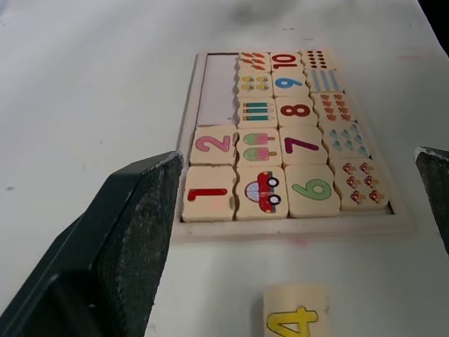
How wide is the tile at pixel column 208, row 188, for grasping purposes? For the tile at pixel column 208, row 188, the width is 2.6 cm.
